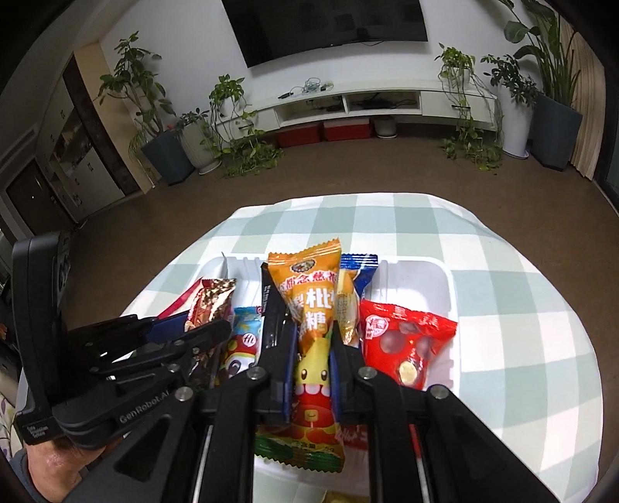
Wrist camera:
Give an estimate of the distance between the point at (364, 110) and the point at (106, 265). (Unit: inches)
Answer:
Roughly 92.6 inches in a straight line.
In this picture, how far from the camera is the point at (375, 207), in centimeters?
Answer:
Approximately 30.1 centimeters.
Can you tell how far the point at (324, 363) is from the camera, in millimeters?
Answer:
That's 90 millimeters.
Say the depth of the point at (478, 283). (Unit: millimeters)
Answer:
Looks like 189 millimeters.
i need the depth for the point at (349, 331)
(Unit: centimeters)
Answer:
Roughly 15.1 centimeters.
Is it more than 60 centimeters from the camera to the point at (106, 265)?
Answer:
yes
